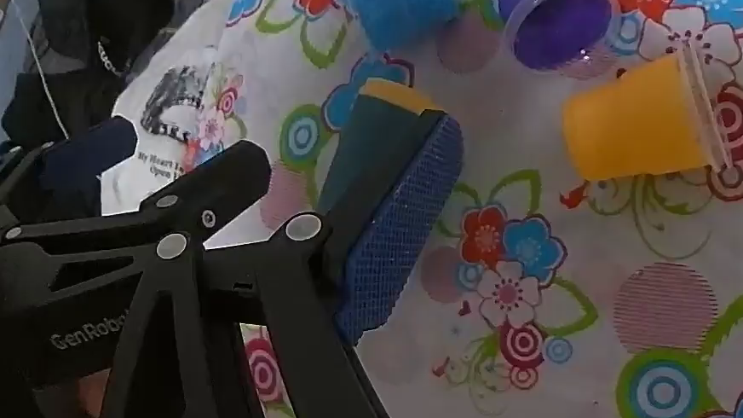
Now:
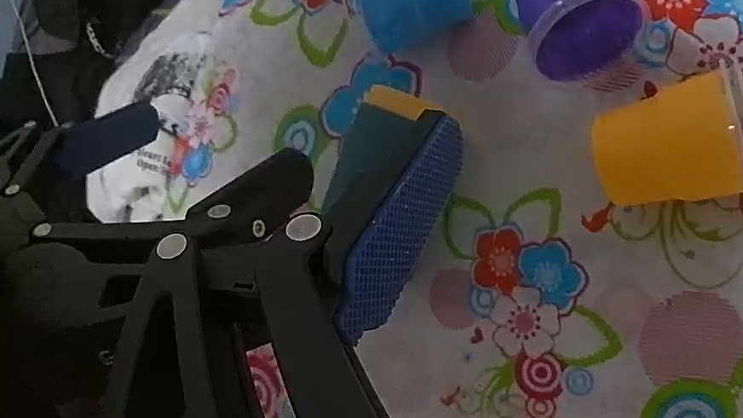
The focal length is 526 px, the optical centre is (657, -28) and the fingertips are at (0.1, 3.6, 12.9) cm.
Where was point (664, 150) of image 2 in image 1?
[627, 126]
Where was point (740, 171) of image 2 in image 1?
[696, 146]
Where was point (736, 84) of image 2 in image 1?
[692, 65]
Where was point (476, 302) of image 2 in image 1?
[463, 277]
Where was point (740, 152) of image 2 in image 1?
[695, 128]
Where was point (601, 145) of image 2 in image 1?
[575, 127]
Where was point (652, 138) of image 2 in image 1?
[620, 119]
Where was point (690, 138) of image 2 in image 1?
[654, 118]
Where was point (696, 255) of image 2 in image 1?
[666, 228]
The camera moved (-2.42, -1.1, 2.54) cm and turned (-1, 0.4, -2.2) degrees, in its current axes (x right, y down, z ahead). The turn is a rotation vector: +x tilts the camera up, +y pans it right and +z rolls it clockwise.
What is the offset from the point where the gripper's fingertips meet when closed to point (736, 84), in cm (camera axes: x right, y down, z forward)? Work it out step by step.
Same point in image 1: (692, 65)
Lens distortion: small
Corrected for the turn = (692, 65) rotated by (1, -0.4, 2.2) degrees = (685, 57)
Parallax in x = 685 - 736 = -51 px
Pixels from centre = 685 - 657 = 28 px
Depth = (focal length × move right - pixels from centre × move ahead) / parallax = (526 × (-2.42) - 28 × 2.54) / (-51) = (-1272.92 - 71.12) / (-51) = -1344.04 / (-51) = 26.4 cm
Right of the camera = (x - centre x) × depth / focal length = (736 - 657) × 26.4 / 526 = 4.0 cm
Down from the camera = (y - centre y) × depth / focal length = (84 - (-28)) × 26.4 / 526 = 5.6 cm
From the fingertips = (right, down, depth) - fingertips = (4.0, 5.6, 26.4) - (0.1, 3.6, 12.9) = (3.9, 2.0, 13.5) cm
Is that point where the fingertips would close? no
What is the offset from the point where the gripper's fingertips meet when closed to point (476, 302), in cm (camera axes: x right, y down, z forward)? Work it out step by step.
Same point in image 1: (463, 277)
Lens distortion: too large to triangulate
Depth by eye ≈ 24.4 cm
Right of the camera ≈ -10.4 cm
Down from the camera ≈ 18.8 cm
From the fingertips = (right, down, depth) - fingertips = (-10.4, 18.8, 24.4) - (0.1, 3.6, 12.9) = (-10.5, 15.2, 11.5) cm
Is that point where the fingertips would close? no
